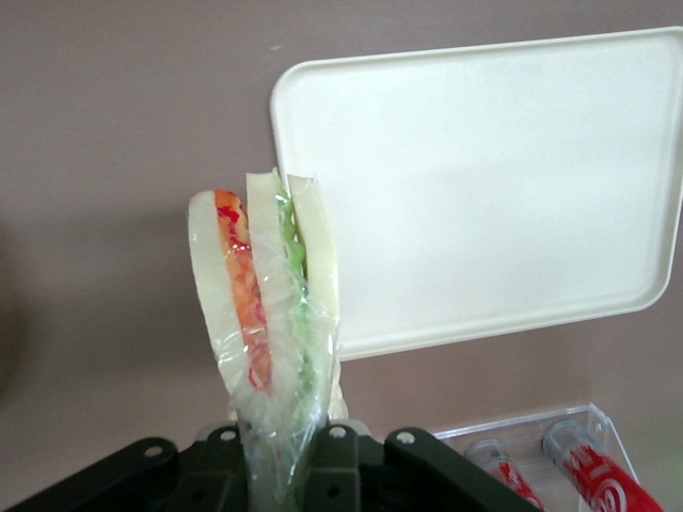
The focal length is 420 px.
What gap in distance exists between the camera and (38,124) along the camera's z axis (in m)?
0.32

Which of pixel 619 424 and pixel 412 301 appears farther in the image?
pixel 619 424

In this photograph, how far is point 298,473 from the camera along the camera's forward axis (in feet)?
0.36

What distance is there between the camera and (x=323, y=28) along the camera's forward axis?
1.057 feet

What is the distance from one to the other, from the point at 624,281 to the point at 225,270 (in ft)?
1.45

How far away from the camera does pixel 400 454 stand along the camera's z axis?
10.7 centimetres

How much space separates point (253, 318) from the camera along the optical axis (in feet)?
0.41

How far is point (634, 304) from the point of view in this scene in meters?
0.44

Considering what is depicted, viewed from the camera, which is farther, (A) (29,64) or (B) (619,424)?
(B) (619,424)

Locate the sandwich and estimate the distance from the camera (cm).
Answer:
(267, 309), 12.6 cm

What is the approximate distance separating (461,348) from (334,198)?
0.666 feet

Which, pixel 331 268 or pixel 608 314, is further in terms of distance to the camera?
pixel 608 314

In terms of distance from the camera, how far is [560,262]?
40.9 cm

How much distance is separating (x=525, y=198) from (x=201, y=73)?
11.84 inches

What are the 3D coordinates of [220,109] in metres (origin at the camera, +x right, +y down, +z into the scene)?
(-0.099, -0.122, 0.330)

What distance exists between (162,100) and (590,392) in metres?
0.52

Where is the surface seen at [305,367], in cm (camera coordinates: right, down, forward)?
(-1.1, 3.1, 12.2)

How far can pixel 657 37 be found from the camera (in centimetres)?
35.6
